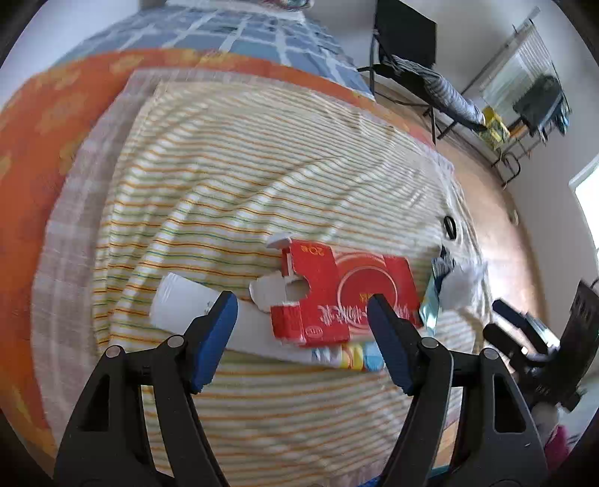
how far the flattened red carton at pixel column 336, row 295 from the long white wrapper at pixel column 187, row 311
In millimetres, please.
Around 104 millimetres

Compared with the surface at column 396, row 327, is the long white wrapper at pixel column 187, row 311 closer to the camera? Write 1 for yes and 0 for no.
0

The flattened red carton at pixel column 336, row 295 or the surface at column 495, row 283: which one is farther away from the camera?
The surface at column 495, row 283

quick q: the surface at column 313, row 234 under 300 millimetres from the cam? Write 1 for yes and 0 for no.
1

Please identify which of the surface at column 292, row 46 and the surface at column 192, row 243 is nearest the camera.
The surface at column 192, row 243

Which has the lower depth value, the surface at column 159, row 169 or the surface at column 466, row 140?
The surface at column 159, row 169

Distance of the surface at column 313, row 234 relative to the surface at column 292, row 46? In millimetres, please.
Around 648 millimetres

